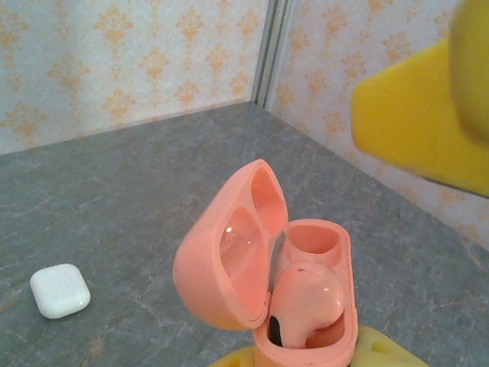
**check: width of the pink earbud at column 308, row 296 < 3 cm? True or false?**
True

